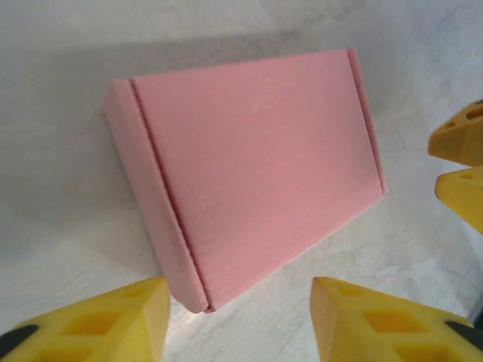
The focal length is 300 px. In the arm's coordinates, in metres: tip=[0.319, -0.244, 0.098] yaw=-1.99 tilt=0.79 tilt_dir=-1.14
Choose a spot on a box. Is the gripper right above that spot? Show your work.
Box: pixel (256, 166)
Where the gripper would land: (192, 275)
Offset right in the image: about 0.032 m
Offset up in the image: about 0.047 m
Image right, in the arm's axes = (cos(yaw), sin(yaw)) = (cos(-1.99), sin(-1.99)) = (-0.407, -0.913)
Image up, in the arm's axes = (-sin(yaw), cos(yaw)) = (0.913, -0.407)
Move = offset right * image right + offset up * image up = 0.032 * (-0.407, -0.913) + 0.047 * (0.913, -0.407) = (0.030, -0.048) m
Target = tip + move = (0.319, -0.244) + (0.030, -0.048) = (0.349, -0.292) m
Length of the move = sqrt(0.030^2 + (-0.048)^2) = 0.057 m
Lined up (within 0.02 m)? 0.057 >= 0.02, so no
